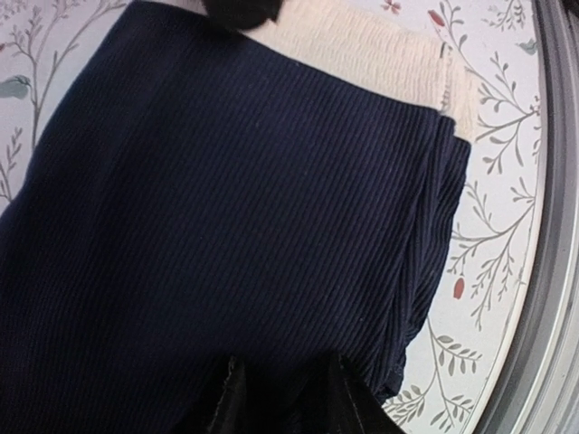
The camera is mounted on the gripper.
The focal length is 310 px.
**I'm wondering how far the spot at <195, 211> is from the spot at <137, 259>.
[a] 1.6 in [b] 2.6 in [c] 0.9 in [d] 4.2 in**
[c]

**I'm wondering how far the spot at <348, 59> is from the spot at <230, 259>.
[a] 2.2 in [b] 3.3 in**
[b]

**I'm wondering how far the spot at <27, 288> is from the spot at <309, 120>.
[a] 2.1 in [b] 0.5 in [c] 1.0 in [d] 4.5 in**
[d]

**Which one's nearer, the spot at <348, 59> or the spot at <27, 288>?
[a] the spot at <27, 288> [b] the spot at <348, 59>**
[a]

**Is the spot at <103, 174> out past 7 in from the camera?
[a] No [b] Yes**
[a]

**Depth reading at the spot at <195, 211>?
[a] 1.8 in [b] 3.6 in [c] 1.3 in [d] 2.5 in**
[b]

